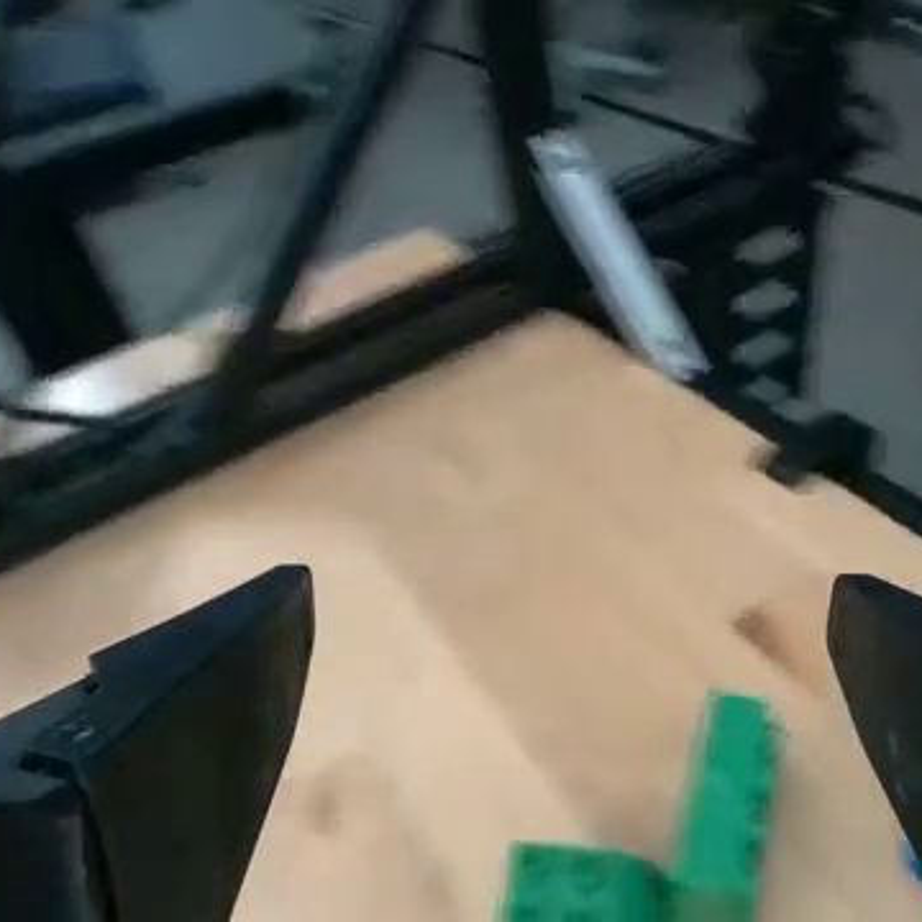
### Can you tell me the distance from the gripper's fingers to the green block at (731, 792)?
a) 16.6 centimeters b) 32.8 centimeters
a)

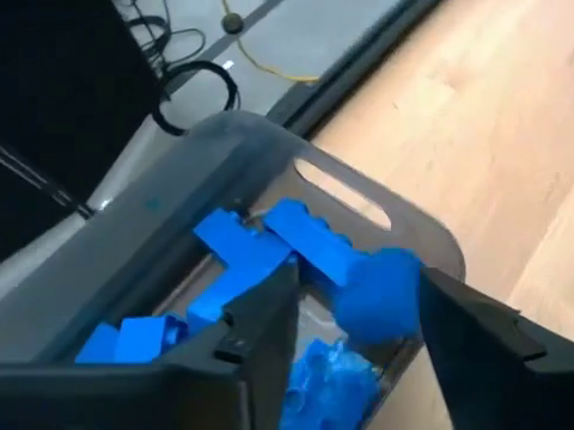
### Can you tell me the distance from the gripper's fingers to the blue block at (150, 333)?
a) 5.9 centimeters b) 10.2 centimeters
b)

